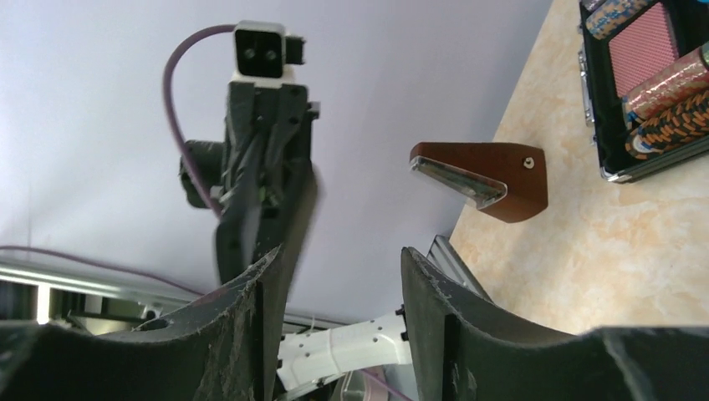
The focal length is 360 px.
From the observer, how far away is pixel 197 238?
0.780m

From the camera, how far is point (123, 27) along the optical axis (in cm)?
61.6

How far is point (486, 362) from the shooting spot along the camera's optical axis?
0.186 feet

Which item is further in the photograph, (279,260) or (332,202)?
(332,202)

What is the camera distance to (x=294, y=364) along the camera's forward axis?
51.2 centimetres

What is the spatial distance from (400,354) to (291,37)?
428 mm

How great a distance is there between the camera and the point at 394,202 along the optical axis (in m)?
0.797

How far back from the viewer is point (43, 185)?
2.308 ft

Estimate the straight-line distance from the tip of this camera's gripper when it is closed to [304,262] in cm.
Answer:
70.0

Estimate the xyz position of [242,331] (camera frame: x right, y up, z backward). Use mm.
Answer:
(-26, -29, -83)

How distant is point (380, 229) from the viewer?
2.686 ft

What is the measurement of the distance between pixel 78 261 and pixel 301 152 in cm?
74.9

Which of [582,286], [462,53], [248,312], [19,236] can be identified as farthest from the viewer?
[19,236]

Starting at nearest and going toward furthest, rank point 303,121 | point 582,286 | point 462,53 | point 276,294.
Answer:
point 276,294 → point 303,121 → point 582,286 → point 462,53

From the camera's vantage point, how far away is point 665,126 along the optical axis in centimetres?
34.3

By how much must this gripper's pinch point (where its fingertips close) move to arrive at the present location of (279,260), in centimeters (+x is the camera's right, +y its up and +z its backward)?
(-2.2, 0.0, 2.2)

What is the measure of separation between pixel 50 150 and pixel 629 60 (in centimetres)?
94.2

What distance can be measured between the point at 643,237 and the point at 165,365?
469 mm

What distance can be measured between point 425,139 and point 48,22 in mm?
699

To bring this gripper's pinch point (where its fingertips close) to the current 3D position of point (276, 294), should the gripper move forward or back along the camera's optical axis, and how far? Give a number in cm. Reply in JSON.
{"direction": "back", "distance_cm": 3.0}

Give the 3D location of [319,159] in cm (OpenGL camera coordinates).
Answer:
(-7.1, 9.0, -74.2)

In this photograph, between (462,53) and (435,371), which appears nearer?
(435,371)

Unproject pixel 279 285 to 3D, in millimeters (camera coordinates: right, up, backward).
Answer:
(-26, -28, -125)

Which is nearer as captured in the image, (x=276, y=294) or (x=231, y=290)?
(x=231, y=290)

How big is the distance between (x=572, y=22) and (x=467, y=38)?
178 millimetres

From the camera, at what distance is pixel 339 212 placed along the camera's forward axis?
0.792 m

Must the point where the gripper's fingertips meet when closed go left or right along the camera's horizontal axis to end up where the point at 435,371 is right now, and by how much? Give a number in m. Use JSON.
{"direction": "right", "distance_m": 0.024}
